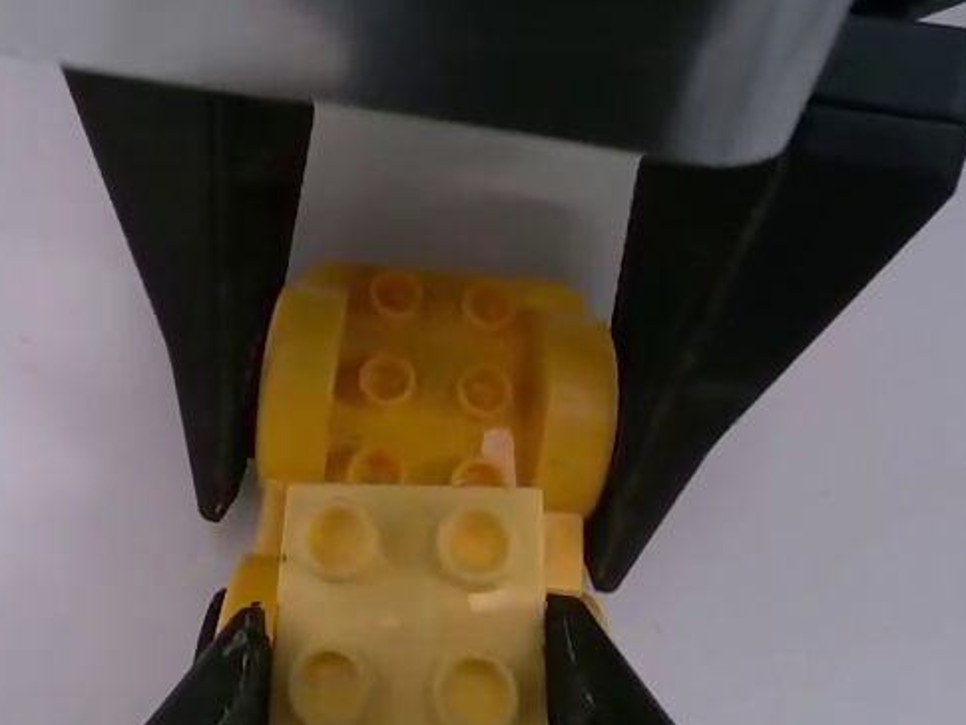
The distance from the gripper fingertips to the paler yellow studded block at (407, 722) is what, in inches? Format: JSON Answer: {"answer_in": 0.4}
